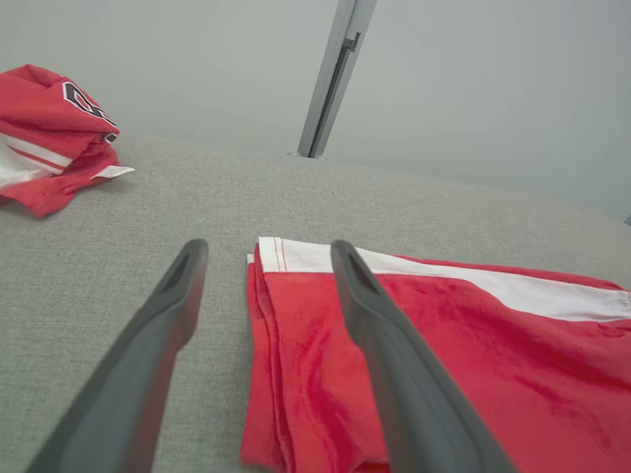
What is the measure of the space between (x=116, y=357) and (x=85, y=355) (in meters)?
0.139

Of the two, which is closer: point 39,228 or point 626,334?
point 39,228

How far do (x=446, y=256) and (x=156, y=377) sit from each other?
1.003 ft

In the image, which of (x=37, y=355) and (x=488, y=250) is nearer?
(x=37, y=355)

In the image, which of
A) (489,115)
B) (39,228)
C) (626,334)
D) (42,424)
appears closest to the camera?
(42,424)

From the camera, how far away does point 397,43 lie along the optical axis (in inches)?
24.88

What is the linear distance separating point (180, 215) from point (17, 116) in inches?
5.47

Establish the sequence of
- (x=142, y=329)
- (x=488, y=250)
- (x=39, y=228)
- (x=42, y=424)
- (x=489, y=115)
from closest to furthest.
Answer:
(x=142, y=329) → (x=42, y=424) → (x=39, y=228) → (x=488, y=250) → (x=489, y=115)

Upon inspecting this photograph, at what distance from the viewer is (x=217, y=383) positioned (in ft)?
0.573

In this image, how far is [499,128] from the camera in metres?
0.792

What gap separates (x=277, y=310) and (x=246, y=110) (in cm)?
57.0

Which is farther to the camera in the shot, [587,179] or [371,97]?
[587,179]

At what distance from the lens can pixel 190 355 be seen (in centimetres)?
18.1

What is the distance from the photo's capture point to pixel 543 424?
20.4 cm

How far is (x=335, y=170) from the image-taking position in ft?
1.420

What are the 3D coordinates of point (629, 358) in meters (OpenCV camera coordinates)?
(0.211, 0.082, 0.230)

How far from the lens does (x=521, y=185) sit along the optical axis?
3.002ft

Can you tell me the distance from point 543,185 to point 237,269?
98.1 cm

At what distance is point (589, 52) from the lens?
27.88 inches

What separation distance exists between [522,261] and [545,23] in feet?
1.946

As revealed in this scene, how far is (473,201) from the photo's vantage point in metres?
0.456

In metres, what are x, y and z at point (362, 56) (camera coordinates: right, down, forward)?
(0.092, -0.356, 0.637)

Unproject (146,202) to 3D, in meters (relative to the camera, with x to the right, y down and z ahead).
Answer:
(-0.148, -0.029, 0.268)
